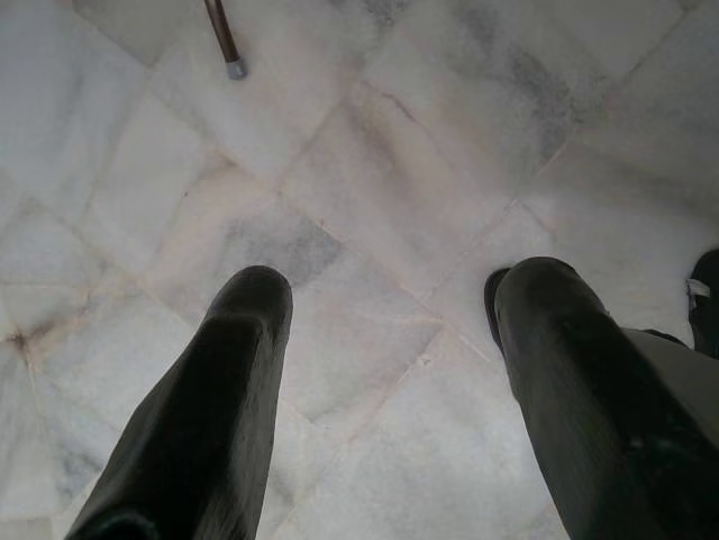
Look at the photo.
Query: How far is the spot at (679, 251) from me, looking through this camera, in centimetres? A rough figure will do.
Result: 55 centimetres
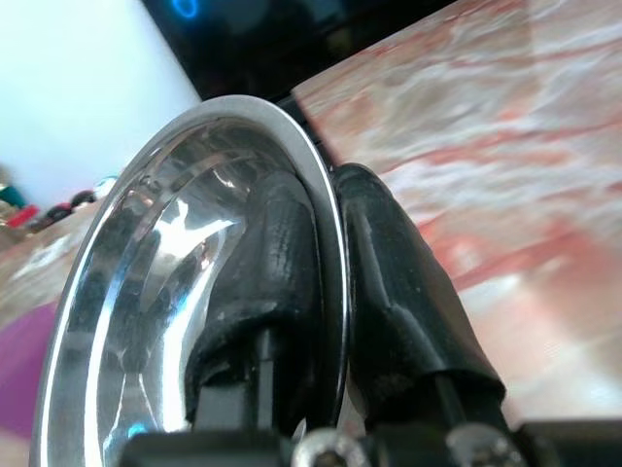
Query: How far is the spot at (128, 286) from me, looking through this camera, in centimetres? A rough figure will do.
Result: 17 centimetres
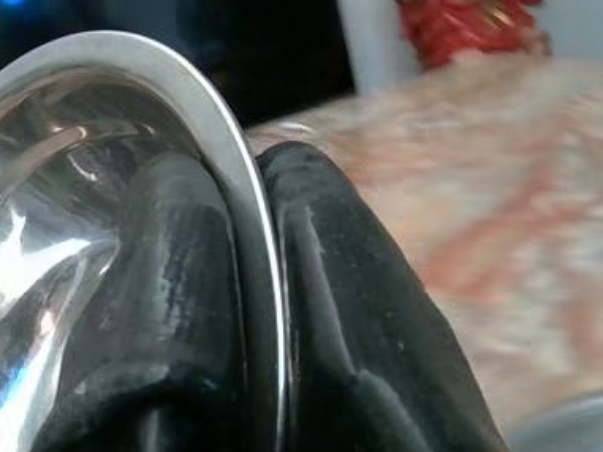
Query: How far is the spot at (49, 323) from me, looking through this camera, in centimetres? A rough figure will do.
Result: 16 centimetres
